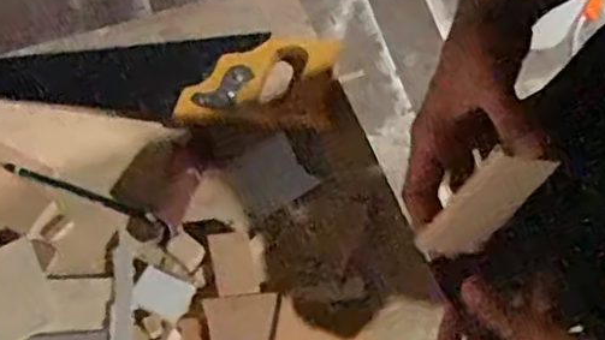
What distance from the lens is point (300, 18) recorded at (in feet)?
2.467

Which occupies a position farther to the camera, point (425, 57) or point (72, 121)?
point (425, 57)

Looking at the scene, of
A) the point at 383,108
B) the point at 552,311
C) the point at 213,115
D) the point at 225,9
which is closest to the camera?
the point at 552,311

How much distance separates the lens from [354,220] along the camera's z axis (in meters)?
0.662

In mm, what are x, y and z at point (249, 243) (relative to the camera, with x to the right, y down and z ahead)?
(-45, 62, 649)

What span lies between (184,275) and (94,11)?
135.6 centimetres

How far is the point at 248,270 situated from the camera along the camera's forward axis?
640 mm

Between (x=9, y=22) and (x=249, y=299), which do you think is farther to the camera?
(x=9, y=22)

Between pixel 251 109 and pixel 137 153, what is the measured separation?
0.111 metres

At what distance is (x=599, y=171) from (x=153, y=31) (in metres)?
0.455

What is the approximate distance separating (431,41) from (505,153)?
1.277 metres

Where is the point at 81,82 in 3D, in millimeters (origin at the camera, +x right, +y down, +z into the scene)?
(-212, -84, 735)

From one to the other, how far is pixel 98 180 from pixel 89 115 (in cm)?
6.7

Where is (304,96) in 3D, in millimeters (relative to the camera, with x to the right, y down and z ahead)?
(2, -67, 707)

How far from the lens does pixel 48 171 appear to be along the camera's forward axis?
2.274 ft

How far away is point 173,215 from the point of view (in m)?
0.651

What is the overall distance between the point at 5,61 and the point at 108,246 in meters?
0.231

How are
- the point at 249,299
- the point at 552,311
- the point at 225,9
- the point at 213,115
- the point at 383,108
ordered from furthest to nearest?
the point at 383,108, the point at 225,9, the point at 213,115, the point at 249,299, the point at 552,311

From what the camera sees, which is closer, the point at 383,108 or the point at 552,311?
the point at 552,311

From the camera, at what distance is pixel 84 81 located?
735 millimetres

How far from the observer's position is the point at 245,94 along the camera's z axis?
712 millimetres

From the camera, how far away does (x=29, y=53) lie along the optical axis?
0.757 meters

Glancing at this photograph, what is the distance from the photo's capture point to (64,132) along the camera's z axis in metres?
0.707
